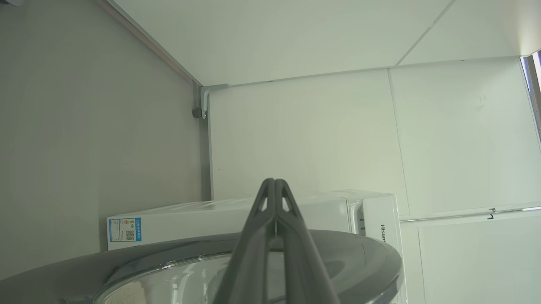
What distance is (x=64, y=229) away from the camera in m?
0.434

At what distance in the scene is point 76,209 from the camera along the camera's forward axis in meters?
0.465

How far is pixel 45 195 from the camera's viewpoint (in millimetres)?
412

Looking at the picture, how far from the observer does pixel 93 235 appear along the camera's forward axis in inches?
19.31

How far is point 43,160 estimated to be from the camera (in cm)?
41.6
